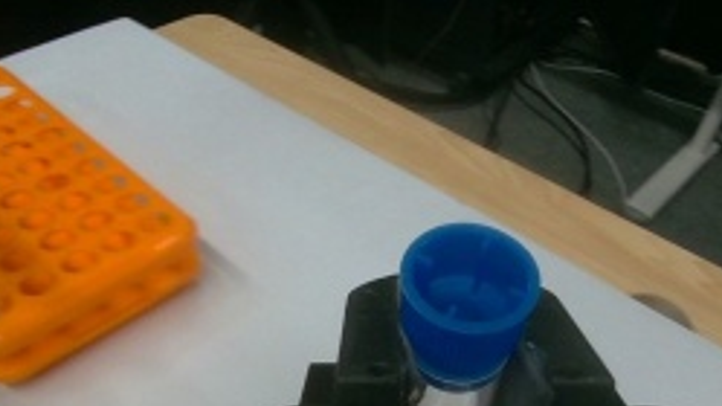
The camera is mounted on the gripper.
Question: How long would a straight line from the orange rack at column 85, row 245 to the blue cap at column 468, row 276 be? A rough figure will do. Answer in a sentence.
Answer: The vector from the orange rack at column 85, row 245 to the blue cap at column 468, row 276 has a length of 0.30 meters.

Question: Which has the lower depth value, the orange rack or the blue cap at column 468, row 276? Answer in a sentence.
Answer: Measured from the camera, the closer of the orange rack and the blue cap at column 468, row 276 is the blue cap.

